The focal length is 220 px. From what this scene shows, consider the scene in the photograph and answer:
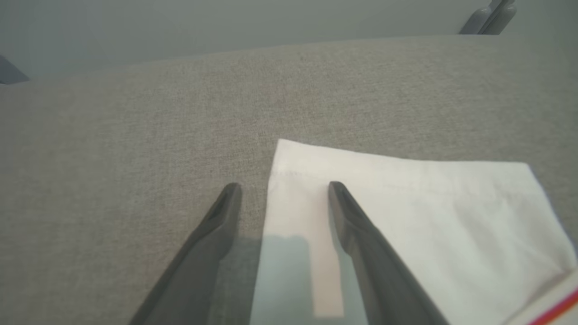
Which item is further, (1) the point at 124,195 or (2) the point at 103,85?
(2) the point at 103,85

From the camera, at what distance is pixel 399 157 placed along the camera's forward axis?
0.366 ft

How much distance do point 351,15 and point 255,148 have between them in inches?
17.50

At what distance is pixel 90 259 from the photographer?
8.3 centimetres

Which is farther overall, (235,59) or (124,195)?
(235,59)

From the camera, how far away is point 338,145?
11.4 centimetres

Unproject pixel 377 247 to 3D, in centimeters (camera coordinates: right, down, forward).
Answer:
(2.7, 2.3, 6.9)

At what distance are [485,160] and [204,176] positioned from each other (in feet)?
0.472

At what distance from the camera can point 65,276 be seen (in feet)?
0.262

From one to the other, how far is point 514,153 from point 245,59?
16.9 centimetres

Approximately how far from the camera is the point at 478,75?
151 millimetres

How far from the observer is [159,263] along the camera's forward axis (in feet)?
0.276

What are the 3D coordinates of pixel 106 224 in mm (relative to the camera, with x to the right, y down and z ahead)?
(-76, 22, 89)

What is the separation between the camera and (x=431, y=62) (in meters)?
0.154

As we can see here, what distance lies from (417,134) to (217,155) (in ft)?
0.347

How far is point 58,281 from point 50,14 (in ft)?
1.462

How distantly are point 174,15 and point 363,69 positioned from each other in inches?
14.48

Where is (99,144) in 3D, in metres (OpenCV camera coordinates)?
(-0.093, -0.014, 0.105)

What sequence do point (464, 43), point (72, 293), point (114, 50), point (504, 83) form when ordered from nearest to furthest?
1. point (72, 293)
2. point (504, 83)
3. point (464, 43)
4. point (114, 50)

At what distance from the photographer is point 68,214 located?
0.090m

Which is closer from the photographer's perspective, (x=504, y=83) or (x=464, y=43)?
(x=504, y=83)

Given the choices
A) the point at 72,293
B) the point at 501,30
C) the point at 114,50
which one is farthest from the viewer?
the point at 501,30

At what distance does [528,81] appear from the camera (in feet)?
0.506
